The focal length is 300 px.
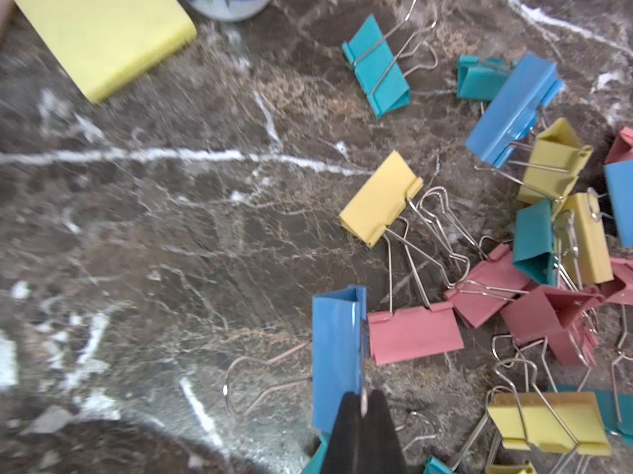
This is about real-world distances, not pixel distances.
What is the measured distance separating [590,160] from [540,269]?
10.4 cm

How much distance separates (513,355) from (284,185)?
0.578 feet

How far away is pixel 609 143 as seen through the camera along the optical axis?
0.190 meters

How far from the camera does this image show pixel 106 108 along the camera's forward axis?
206 millimetres

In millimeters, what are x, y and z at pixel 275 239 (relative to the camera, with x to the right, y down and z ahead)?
(-24, 1, 192)

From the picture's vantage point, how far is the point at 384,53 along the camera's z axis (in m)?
0.184

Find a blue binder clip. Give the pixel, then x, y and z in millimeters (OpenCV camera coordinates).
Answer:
[335, 355], at (8, 42, 115)

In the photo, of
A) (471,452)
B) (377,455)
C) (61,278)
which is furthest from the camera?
(61,278)

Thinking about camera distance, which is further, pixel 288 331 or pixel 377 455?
pixel 288 331

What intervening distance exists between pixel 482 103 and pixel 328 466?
0.217 metres

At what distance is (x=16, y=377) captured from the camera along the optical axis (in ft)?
0.618

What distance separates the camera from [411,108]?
0.199m

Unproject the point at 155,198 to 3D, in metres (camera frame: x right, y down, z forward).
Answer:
(-0.095, -0.022, 0.198)

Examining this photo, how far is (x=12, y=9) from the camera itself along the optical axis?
0.214 m

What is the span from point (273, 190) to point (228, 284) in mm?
60

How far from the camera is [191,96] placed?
205 millimetres

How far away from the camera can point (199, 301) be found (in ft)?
0.620

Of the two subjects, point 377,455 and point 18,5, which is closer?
point 377,455
